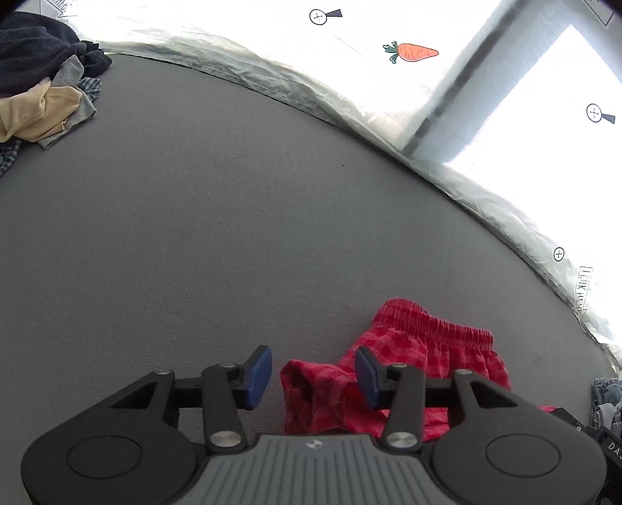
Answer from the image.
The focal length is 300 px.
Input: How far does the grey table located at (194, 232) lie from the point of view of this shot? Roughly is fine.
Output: I'd say 26 cm.
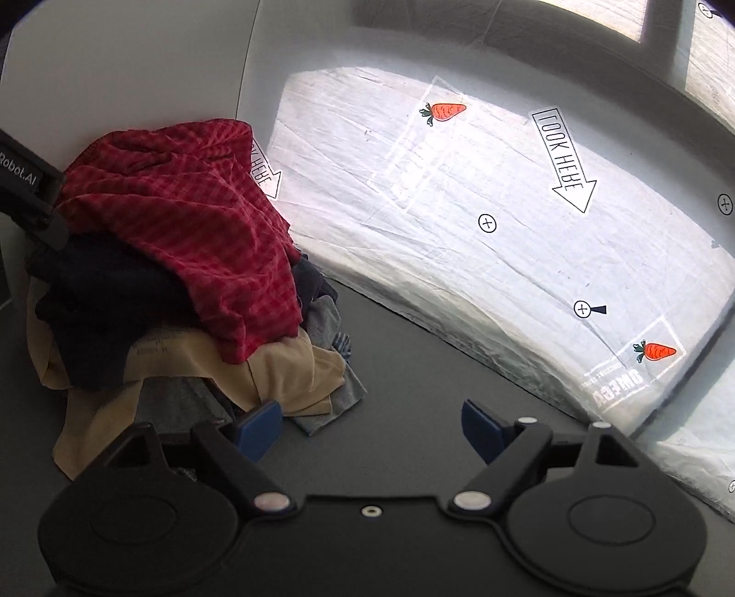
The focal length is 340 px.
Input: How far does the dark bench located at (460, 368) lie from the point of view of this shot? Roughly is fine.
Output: I'd say 48 cm.
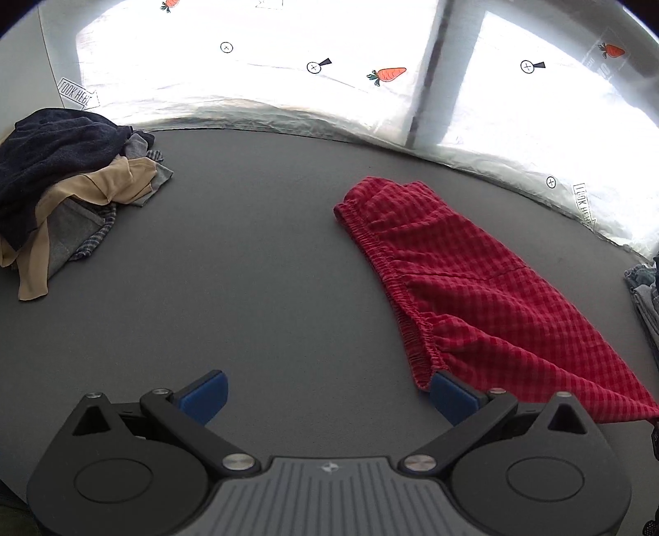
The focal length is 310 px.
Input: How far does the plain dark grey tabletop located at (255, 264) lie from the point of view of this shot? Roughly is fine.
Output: I'd say 36 cm.
